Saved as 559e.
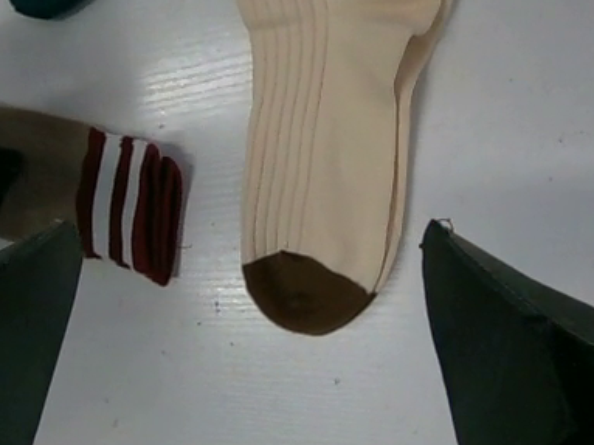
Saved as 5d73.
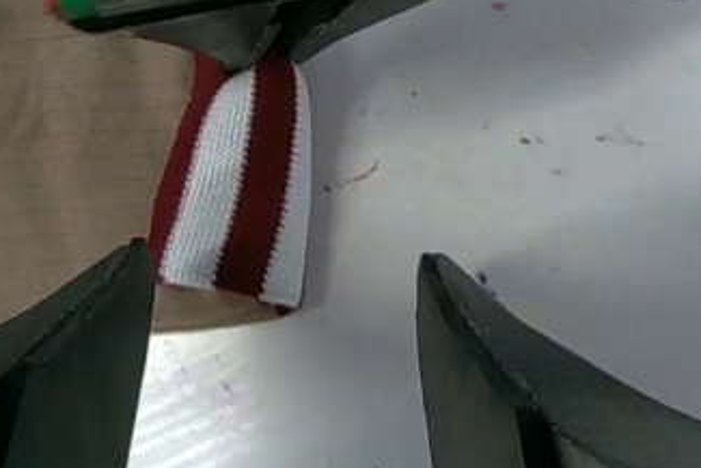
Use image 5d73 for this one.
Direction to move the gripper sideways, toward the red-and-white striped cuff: left.
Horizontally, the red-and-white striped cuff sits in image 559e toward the left.
